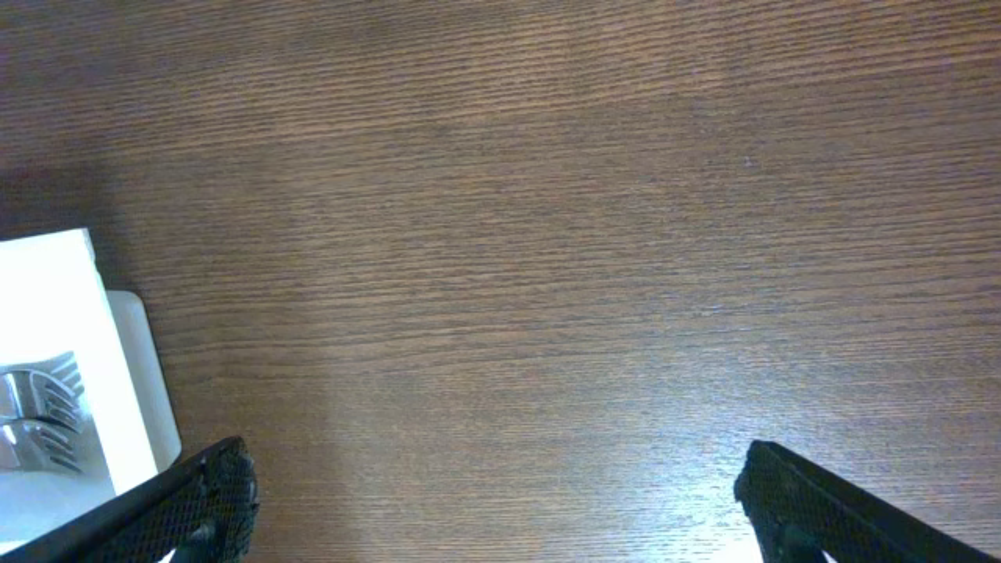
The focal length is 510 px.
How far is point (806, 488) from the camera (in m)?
0.076
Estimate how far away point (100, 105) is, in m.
0.221
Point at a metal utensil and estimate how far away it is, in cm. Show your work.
Pixel: (36, 398)
Endpoints: (38, 417), (43, 372)
Apparent size = sqrt((43 - 38)^2 + (417 - 372)^2) = 45 px
Physical size ≈ 2.1 cm
Depth = focal length * physical size / apparent size = 510 * 2.1 / 45 = 23.8 cm
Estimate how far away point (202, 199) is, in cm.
22.3
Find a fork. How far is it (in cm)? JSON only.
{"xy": [36, 444], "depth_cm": 23.3}
